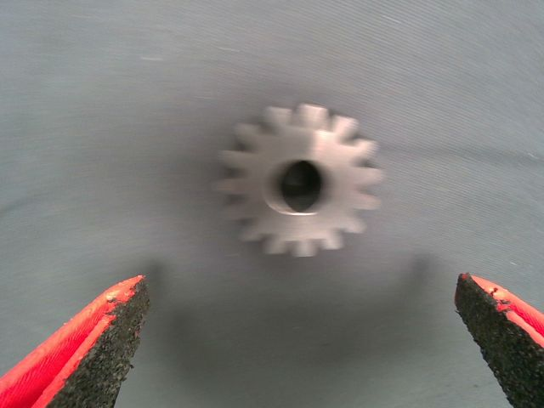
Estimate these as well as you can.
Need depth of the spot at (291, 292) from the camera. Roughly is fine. 0.13 meters
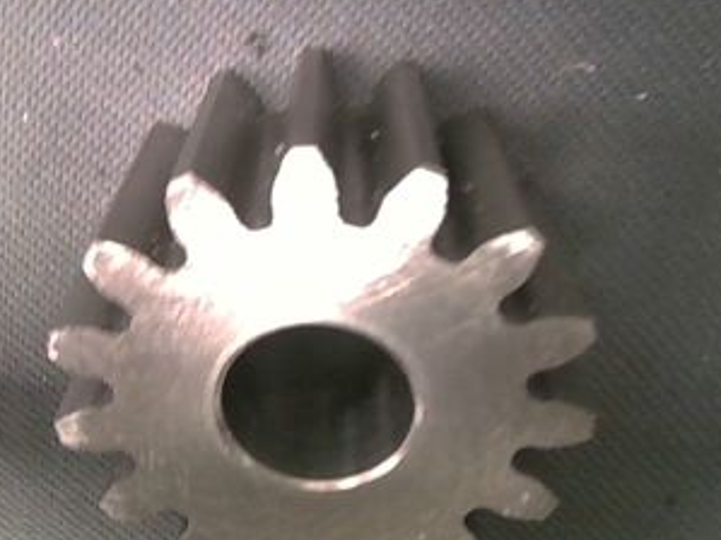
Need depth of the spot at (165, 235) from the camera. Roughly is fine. 0.07 meters
